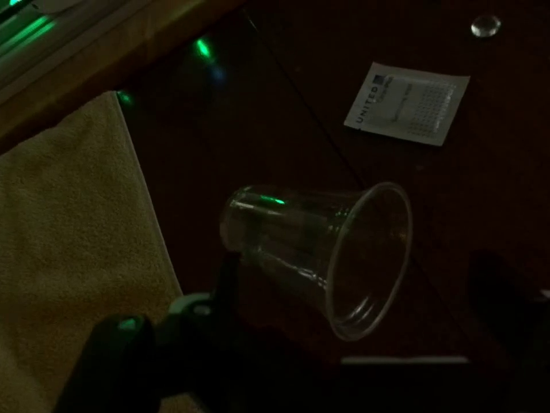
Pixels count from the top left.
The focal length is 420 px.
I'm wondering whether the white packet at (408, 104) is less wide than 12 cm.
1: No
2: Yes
2: Yes
